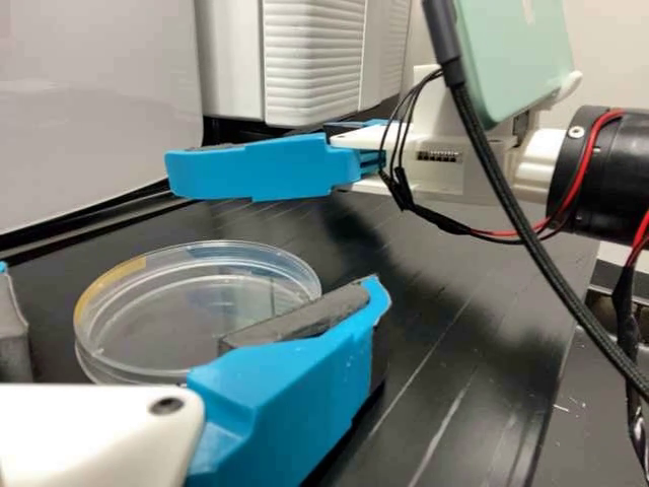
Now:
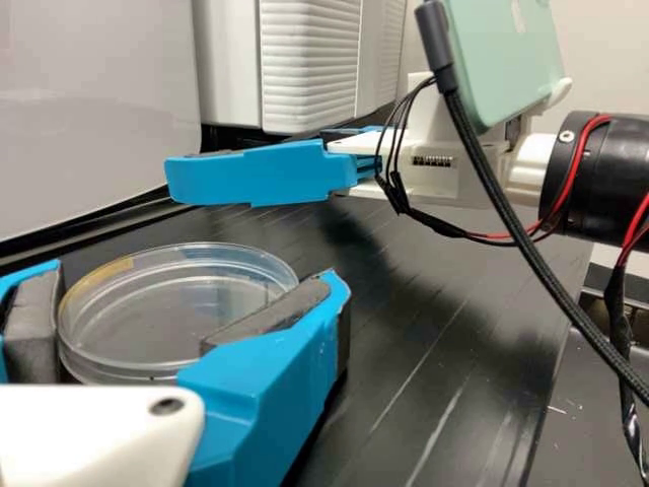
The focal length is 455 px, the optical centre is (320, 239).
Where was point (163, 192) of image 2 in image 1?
[164, 185]
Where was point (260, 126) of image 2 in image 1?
[262, 118]
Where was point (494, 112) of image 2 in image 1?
[502, 106]
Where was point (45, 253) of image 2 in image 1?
[47, 245]
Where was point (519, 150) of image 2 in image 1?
[527, 146]
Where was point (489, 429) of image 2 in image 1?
[492, 432]
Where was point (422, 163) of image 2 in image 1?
[427, 158]
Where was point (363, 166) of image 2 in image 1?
[367, 161]
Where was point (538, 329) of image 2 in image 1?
[544, 329]
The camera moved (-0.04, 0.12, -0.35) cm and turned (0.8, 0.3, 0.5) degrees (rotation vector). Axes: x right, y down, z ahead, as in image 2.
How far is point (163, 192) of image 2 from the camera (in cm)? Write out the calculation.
Match in image 1: (164, 185)
Lens distortion: small
Corrected for the turn = (164, 185) rotated by (-0.8, -0.3, -0.5) degrees = (161, 193)
Disparity in x = 161 - 163 = -2 px, too small to triangulate
Depth: about 36.9 cm
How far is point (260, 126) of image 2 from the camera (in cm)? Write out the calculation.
Match in image 1: (262, 118)
Lens distortion: small
Corrected for the turn = (262, 118) rotated by (-0.8, -0.3, -0.5) degrees = (259, 125)
Disparity in x = 259 - 260 = -1 px, too small to triangulate
Depth: about 41.3 cm
